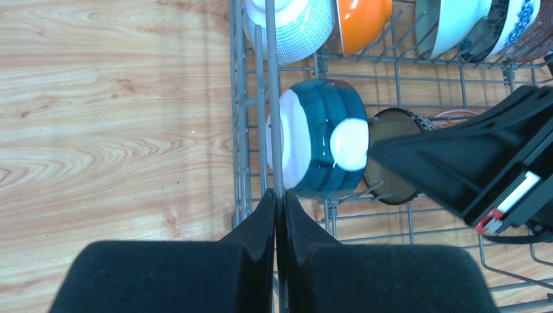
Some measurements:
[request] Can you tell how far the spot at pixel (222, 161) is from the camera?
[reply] 35.9 cm
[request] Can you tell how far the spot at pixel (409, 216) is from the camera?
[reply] 40.0 cm
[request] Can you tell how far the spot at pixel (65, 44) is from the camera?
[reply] 33.7 cm
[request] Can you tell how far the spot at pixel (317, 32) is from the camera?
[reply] 29.3 cm
